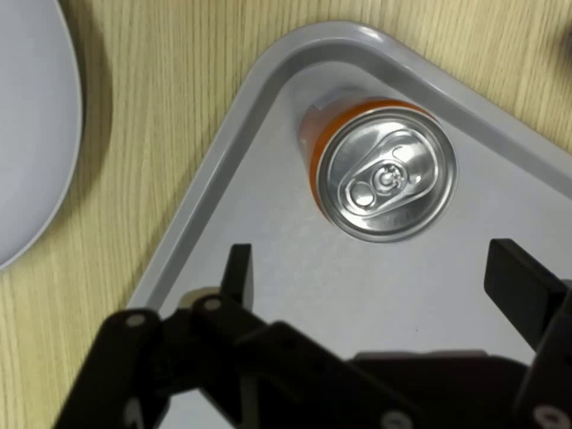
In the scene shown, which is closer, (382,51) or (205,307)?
(205,307)

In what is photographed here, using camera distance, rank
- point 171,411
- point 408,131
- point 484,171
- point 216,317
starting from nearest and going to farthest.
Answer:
point 216,317 → point 408,131 → point 484,171 → point 171,411

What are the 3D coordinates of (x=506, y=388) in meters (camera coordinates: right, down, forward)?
(0.044, 0.035, 0.088)

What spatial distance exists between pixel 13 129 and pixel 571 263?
366 millimetres

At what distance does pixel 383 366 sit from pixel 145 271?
22.0 centimetres

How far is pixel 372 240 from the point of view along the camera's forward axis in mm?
175

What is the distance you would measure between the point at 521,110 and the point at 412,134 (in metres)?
0.152

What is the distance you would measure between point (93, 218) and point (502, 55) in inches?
10.67

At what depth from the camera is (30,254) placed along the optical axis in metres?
0.287

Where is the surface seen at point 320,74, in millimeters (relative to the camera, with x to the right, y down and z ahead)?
(20, -81, 252)

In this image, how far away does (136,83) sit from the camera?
257 mm

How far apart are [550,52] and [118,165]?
0.882 feet

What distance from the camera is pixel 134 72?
10.04 inches

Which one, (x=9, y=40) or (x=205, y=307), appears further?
(x=9, y=40)

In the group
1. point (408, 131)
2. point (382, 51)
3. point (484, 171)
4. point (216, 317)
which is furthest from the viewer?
point (484, 171)

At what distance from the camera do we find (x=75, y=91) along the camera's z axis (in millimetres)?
250

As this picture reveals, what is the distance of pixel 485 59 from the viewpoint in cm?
26.0

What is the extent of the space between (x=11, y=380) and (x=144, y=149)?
0.651 ft

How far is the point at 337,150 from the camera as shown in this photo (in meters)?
0.164

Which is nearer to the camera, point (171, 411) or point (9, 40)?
point (9, 40)

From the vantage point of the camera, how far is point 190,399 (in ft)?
1.065

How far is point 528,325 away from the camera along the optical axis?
0.134m

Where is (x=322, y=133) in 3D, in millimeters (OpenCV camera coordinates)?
(14, -32, 174)
